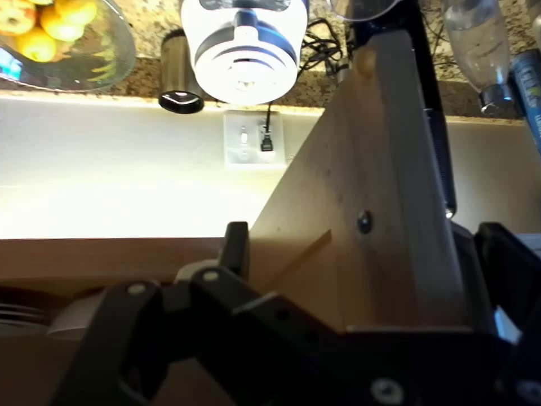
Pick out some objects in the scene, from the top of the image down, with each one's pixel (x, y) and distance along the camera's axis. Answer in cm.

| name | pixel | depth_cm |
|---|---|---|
| yellow orange fruit | [58, 28] | 71.2 |
| clear plastic bottle | [475, 29] | 69.2 |
| yellow orange fruit | [36, 44] | 72.3 |
| metal cylindrical container | [180, 92] | 79.1 |
| white power outlet | [244, 132] | 88.6 |

